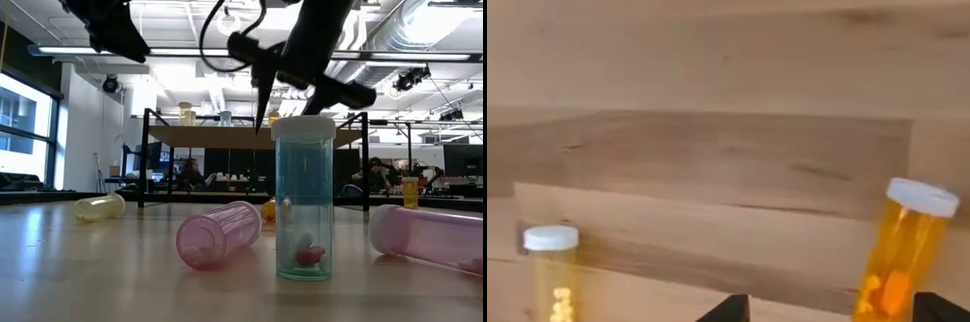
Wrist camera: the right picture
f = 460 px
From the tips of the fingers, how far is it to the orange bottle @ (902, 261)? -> My estimate: 0.083 m.
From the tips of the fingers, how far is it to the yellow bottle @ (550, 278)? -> My estimate: 0.215 m.
